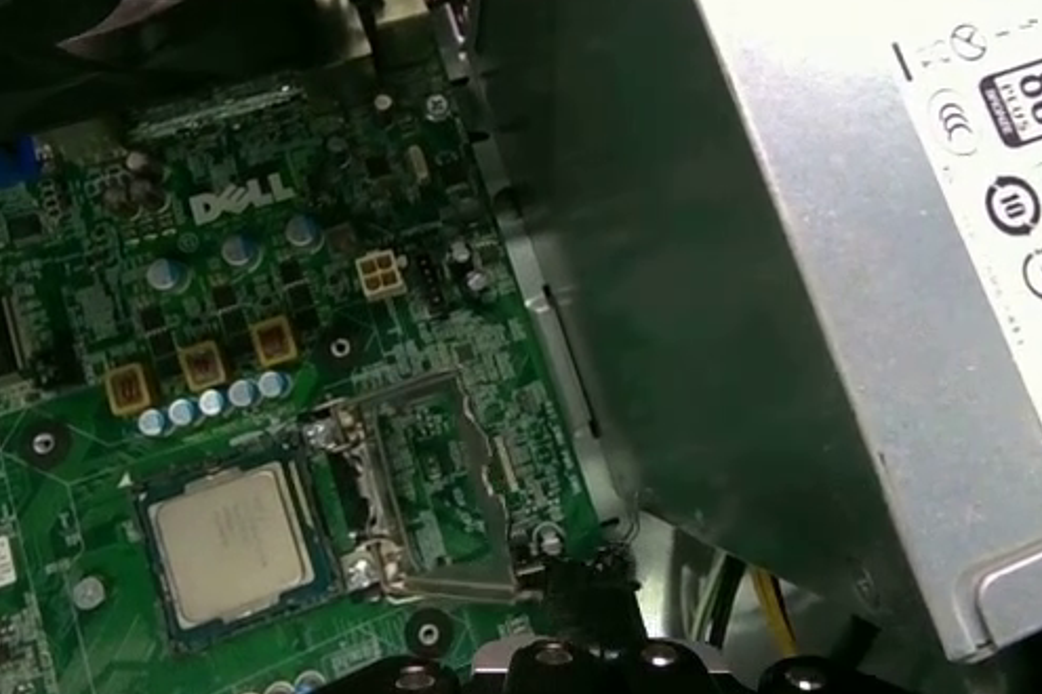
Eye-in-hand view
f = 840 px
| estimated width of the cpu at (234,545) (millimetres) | 32 |
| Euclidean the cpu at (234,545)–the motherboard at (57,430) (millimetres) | 54 |
